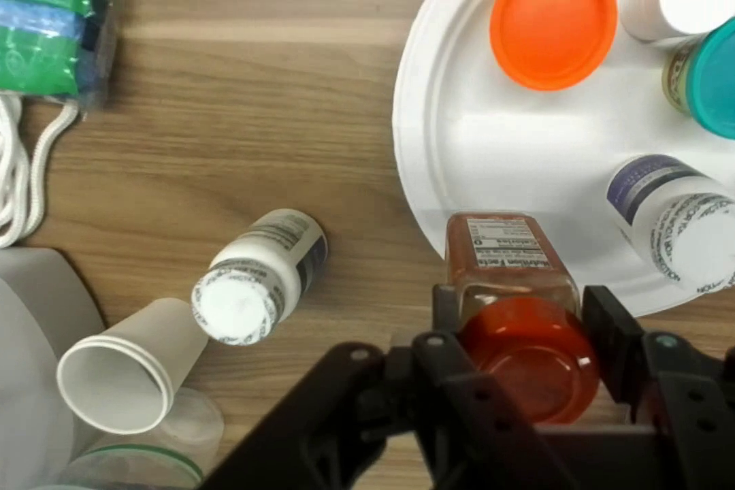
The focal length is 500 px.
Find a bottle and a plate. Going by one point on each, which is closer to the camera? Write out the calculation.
Bottle: at (263, 271), depth ≈ 22.9 cm
Plate: at (508, 148), depth ≈ 27.4 cm
Comparison: 22.9 < 27.4
Closer to the camera: bottle
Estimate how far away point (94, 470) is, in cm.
26.6
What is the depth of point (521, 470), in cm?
7.5
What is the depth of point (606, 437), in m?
0.09
